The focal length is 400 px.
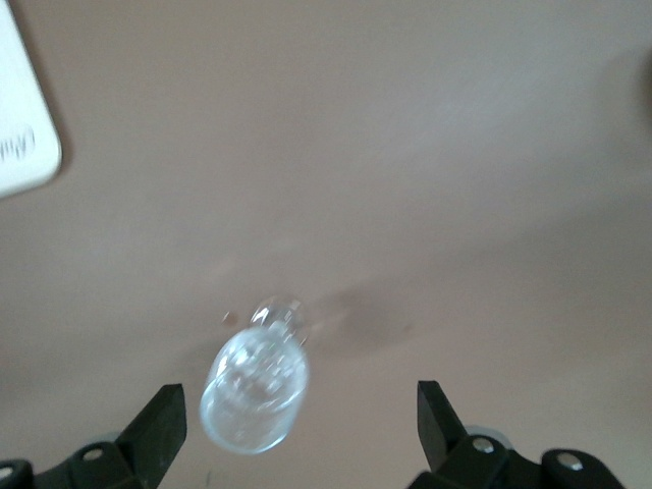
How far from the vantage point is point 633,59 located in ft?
1.417

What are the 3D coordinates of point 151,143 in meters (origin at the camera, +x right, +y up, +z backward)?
(-0.198, 0.115, -0.439)

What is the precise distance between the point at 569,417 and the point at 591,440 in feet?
0.135

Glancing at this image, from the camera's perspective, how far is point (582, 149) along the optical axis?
44.1 cm

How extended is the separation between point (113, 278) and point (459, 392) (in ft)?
1.406

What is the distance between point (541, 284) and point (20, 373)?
0.622 meters

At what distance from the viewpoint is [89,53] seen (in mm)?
430

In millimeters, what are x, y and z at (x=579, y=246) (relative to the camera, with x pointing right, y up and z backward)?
(290, 0, -451)

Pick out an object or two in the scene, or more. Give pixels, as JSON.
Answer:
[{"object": "glass", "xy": [256, 383]}]

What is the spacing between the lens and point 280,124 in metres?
0.438

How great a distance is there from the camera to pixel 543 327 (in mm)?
461

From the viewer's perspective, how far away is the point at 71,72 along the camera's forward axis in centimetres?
43.1

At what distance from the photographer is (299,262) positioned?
45.3 centimetres

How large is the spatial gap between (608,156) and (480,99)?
0.528ft

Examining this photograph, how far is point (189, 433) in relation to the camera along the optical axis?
472mm

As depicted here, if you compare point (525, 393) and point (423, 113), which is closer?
point (423, 113)

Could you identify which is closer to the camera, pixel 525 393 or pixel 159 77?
pixel 159 77
